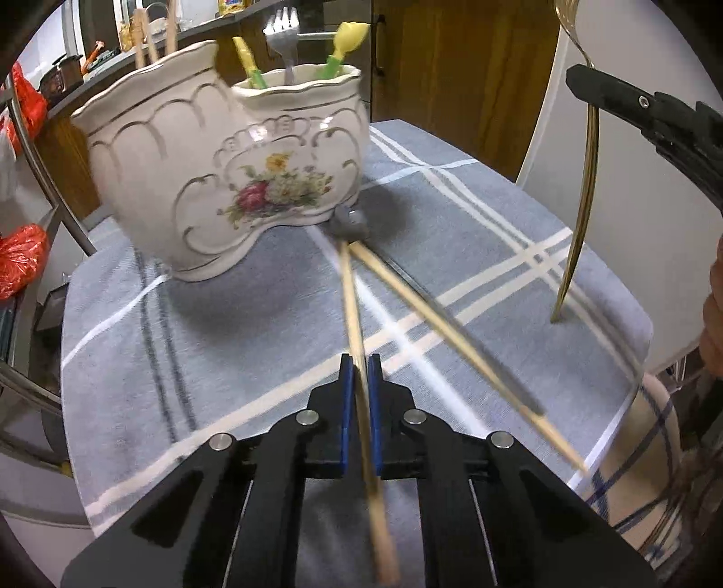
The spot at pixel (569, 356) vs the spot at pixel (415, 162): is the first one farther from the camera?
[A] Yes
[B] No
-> [B]
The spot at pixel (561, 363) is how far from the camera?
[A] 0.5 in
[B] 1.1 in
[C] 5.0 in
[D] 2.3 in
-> [C]
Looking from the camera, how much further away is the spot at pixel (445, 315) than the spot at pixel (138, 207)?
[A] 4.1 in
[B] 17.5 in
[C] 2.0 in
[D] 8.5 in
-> [C]
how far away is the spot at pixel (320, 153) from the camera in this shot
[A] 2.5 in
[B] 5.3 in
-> [B]
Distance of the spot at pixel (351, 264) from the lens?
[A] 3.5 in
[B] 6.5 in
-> [B]
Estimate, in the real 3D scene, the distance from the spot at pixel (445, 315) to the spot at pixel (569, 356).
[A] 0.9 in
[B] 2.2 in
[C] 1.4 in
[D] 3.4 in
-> [D]
